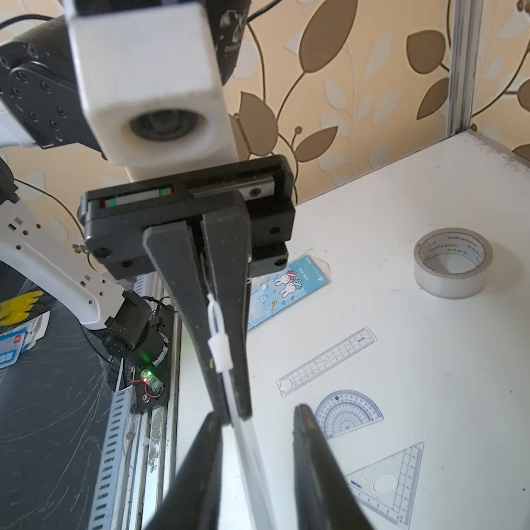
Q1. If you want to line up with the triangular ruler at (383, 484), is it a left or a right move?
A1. right

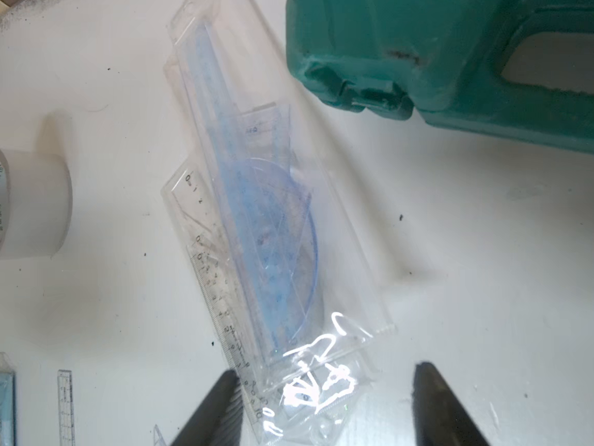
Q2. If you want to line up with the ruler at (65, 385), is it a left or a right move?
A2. left

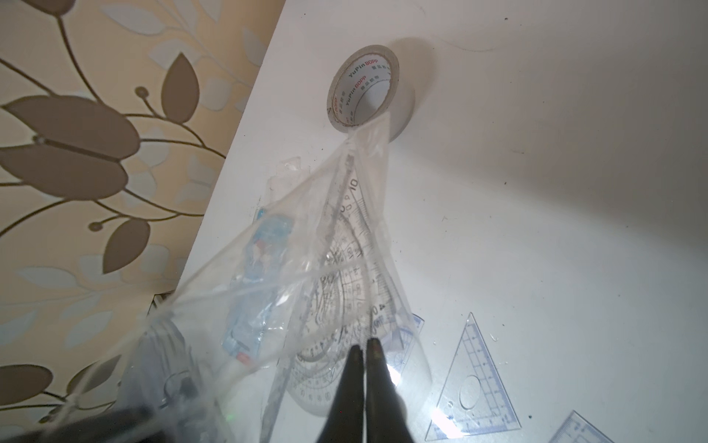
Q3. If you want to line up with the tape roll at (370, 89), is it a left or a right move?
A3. right

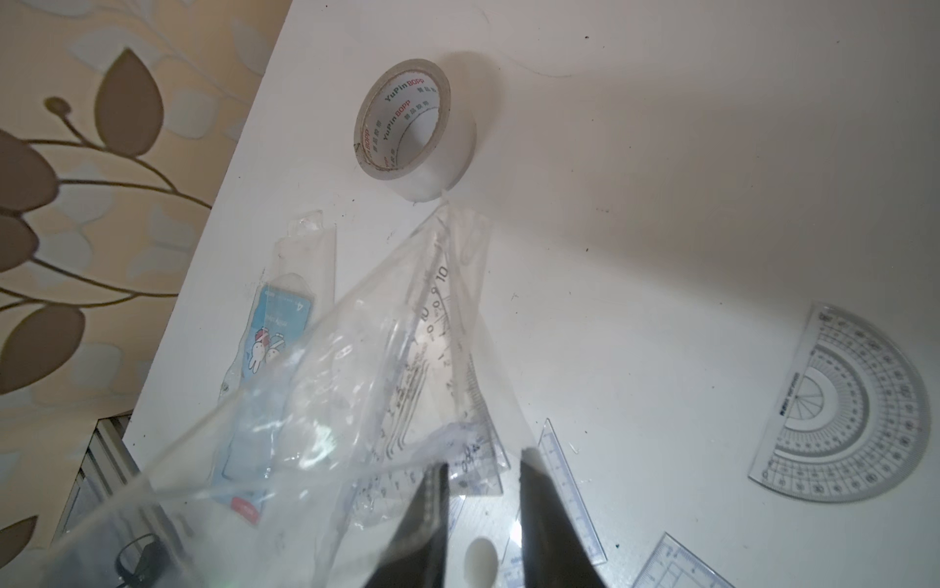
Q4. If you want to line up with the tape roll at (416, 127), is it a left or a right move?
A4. left

